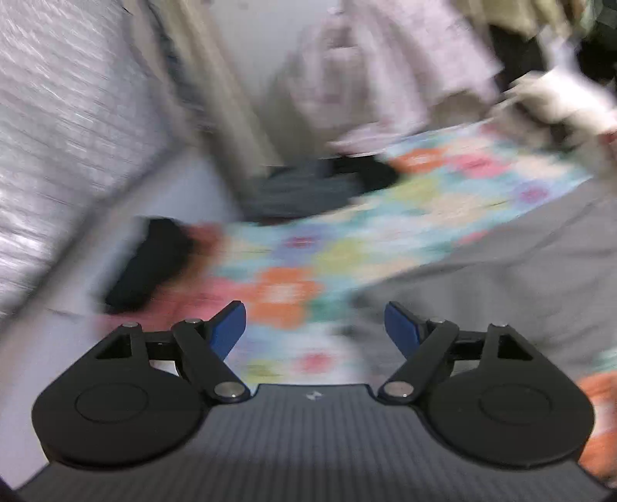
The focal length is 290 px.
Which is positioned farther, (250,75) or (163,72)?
(250,75)

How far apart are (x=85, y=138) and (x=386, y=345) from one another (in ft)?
3.273

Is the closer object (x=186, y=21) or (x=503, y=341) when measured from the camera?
(x=503, y=341)

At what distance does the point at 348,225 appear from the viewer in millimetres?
674

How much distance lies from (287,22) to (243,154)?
2.592ft

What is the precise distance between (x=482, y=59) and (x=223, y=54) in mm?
1329

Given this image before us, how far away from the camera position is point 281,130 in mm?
1549

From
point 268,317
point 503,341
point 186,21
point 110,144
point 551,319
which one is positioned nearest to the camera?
point 503,341

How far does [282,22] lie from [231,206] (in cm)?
106.4

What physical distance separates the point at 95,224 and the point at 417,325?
0.924 meters

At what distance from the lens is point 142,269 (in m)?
0.618

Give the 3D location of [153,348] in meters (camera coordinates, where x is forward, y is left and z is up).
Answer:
(0.079, 0.052, -0.035)

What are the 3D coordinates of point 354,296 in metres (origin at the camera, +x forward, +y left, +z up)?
(0.485, -0.072, -0.098)

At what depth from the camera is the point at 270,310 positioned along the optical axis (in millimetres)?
535

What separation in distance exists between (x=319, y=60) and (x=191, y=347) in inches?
48.89

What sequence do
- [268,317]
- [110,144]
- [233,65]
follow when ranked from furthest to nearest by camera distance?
[233,65], [110,144], [268,317]

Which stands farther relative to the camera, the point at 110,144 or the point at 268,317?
the point at 110,144

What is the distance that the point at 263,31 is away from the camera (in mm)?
1257

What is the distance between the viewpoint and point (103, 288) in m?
0.611

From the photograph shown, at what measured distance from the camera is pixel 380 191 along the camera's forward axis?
74.5 centimetres

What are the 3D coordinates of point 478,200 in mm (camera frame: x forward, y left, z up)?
(578, -378, 88)

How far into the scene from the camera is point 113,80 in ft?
2.536

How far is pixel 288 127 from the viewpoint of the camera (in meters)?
1.525
